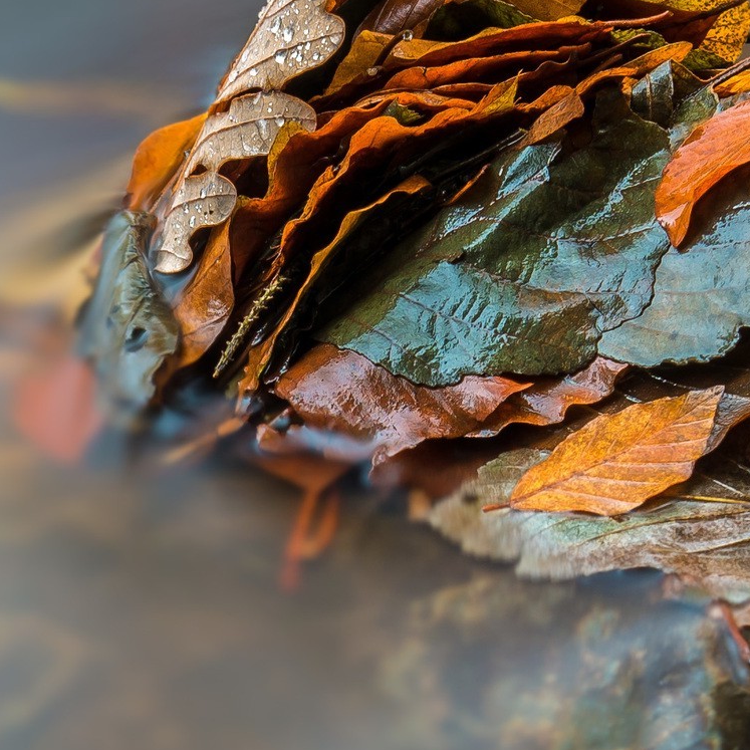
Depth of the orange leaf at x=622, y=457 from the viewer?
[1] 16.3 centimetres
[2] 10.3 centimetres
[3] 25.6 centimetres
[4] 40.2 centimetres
3
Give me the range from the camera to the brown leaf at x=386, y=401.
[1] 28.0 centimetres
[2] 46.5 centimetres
1
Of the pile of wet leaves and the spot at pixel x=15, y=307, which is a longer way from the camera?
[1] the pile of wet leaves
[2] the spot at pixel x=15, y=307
2
